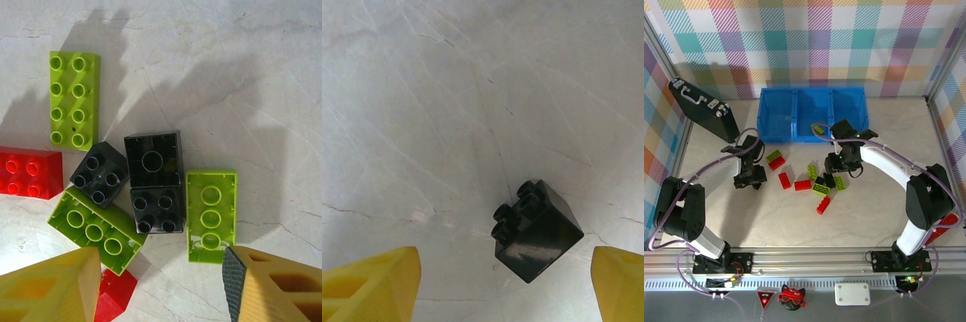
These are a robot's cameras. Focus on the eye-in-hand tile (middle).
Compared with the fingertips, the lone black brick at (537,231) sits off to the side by 0.5 in right.
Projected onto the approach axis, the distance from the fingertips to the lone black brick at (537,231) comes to 0.5 in.
